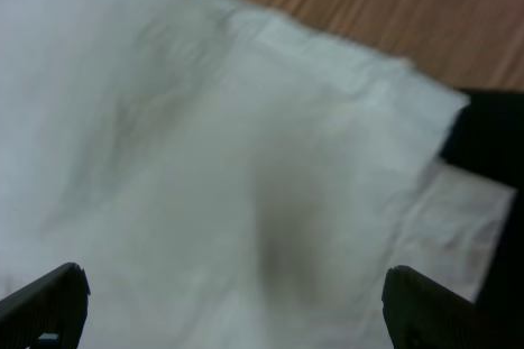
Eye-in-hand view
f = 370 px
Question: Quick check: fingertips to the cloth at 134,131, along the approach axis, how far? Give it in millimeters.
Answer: 138 millimeters.

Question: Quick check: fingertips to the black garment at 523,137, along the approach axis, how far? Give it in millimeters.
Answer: 100 millimeters.

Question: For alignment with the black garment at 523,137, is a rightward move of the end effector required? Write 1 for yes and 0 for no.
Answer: 1

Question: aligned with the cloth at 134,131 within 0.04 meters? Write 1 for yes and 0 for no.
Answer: 0

